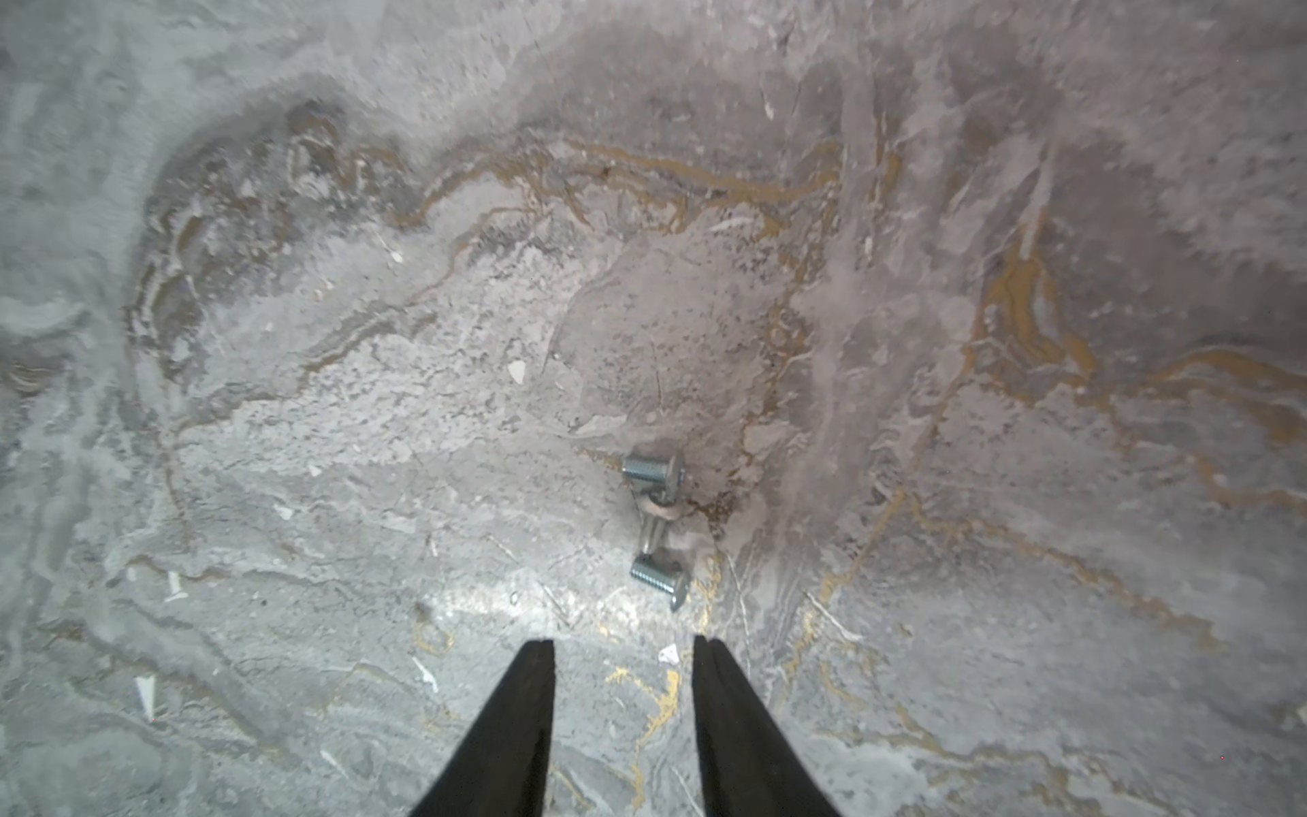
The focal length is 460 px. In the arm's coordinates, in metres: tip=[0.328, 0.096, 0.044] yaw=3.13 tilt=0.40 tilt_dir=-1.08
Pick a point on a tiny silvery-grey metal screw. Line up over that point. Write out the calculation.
Tiny silvery-grey metal screw: pixel (669, 577)
Where the gripper would land: (655, 581)
Offset right in the picture ≈ 0.004 m
Offset up in the picture ≈ 0.002 m
Picture right, in the arm's axes = (cos(yaw), sin(yaw)) = (cos(3.13), sin(3.13)) = (-1.000, 0.012)
Picture up, in the arm's axes = (-sin(yaw), cos(yaw)) = (-0.012, -1.000)
Move = offset right * picture right + offset up * picture up = 0.004 * (-1.000, 0.012) + 0.002 * (-0.012, -1.000) = (-0.004, -0.002) m
New position = tip + move = (0.328, 0.096) + (-0.004, -0.002) = (0.324, 0.094) m
Distance to move = sqrt((-0.004)^2 + (-0.002)^2) = 0.004 m
Lined up before moving (within 0.02 m)? 0.004 < 0.02, so yes
